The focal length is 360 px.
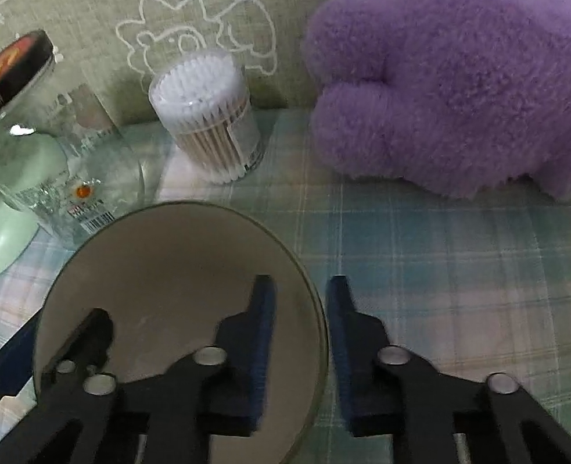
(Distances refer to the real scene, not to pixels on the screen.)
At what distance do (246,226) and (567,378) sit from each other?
0.183 meters

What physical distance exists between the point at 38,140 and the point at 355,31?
179 mm

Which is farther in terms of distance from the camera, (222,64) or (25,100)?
(222,64)

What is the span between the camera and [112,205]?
0.202 m

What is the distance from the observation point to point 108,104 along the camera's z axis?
0.935 ft

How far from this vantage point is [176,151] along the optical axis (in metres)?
0.265

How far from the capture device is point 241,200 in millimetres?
229

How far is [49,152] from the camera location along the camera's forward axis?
6.11 inches

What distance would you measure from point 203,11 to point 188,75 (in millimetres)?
61

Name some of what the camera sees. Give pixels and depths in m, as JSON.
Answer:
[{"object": "fluffy purple plush toy", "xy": [470, 84], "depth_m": 0.148}]

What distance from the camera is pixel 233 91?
0.186 meters

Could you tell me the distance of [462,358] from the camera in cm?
15.7

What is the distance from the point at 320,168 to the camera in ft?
0.758

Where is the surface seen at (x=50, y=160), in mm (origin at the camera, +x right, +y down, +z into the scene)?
(-125, -35, 158)

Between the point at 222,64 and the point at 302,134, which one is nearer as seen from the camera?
the point at 222,64

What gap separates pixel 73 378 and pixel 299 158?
0.649 feet

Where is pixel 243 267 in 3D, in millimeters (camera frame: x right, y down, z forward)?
(-17, 15, 149)

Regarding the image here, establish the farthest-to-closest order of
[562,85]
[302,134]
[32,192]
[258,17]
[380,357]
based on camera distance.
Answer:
[302,134] > [258,17] > [32,192] > [562,85] > [380,357]
